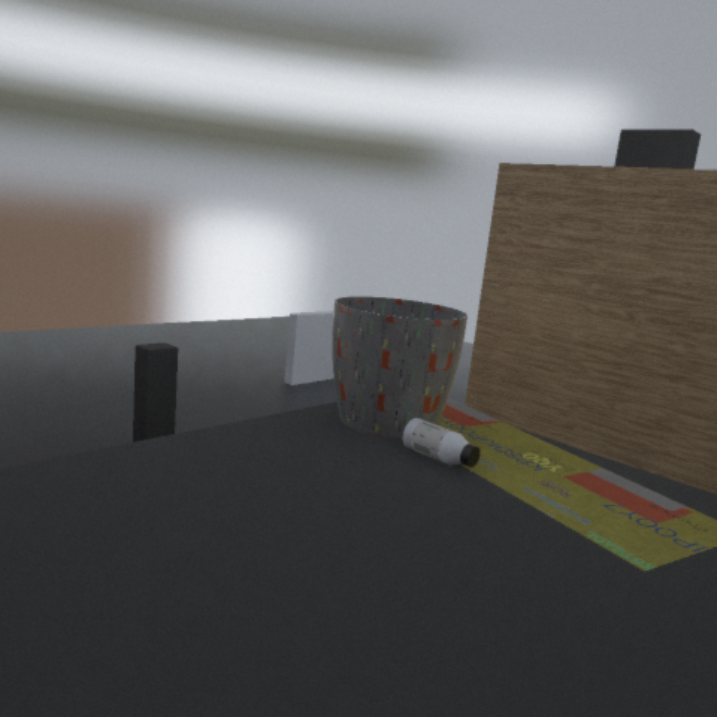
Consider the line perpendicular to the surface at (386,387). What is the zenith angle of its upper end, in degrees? 81 deg.
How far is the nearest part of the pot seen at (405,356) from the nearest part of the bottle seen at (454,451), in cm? 2.2 centimeters.
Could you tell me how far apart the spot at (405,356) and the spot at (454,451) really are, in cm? 15.8 centimeters.
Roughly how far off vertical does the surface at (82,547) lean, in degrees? 90 deg.
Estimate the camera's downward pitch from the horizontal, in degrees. 13 deg.
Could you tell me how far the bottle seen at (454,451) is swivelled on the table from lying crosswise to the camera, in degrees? 45 deg.
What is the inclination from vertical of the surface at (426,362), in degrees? 5 deg.
